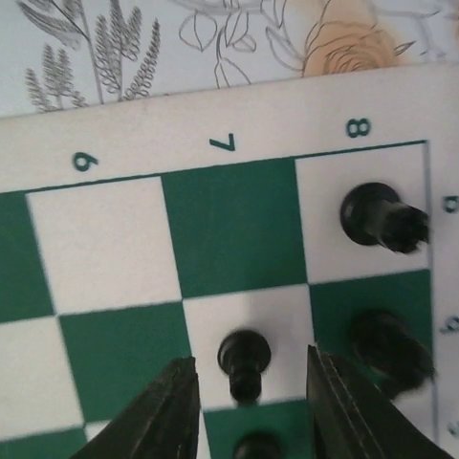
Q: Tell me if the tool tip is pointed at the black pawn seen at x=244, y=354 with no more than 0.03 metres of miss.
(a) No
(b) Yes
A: b
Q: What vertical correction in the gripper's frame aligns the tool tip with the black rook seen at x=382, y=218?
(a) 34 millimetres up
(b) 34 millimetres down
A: a
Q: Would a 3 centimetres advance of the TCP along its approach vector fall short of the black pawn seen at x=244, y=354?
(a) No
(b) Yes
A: a
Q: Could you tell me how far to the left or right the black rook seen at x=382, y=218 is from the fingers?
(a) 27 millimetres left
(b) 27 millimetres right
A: b
